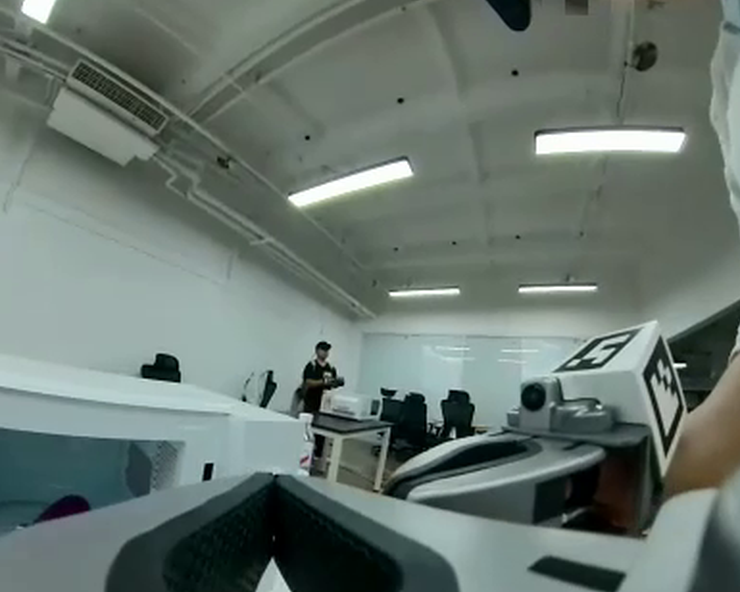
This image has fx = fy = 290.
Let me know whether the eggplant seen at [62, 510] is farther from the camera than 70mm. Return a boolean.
true
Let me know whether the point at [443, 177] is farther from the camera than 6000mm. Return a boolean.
false
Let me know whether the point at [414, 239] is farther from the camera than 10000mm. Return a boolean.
false
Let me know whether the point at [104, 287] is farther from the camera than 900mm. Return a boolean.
true
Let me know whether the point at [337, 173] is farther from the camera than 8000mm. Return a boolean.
false
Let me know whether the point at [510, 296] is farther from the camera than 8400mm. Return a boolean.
false
